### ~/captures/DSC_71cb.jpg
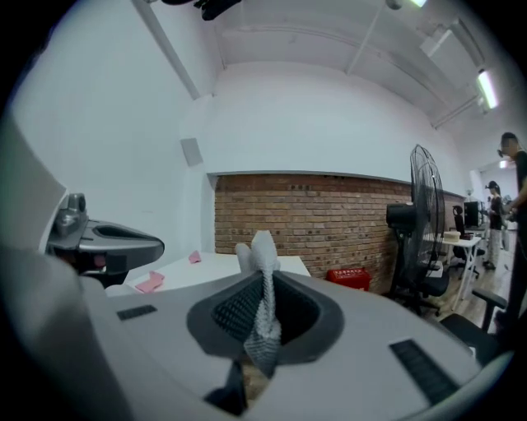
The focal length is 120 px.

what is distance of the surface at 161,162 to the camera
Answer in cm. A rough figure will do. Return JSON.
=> {"value_cm": 64}
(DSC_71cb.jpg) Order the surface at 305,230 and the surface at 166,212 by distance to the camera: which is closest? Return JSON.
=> {"value": "surface at 166,212"}
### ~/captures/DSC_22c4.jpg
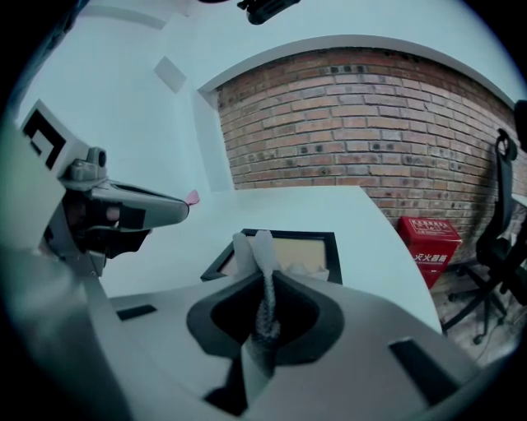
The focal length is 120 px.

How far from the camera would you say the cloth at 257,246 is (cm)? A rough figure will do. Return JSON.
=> {"value_cm": 12}
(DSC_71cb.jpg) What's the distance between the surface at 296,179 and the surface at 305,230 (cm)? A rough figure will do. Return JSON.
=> {"value_cm": 48}
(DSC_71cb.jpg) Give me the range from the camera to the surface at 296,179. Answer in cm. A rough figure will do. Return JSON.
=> {"value_cm": 112}
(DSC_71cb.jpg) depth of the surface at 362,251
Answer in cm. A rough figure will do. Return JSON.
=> {"value_cm": 105}
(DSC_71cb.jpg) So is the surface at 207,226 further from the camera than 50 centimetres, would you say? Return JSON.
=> {"value": true}
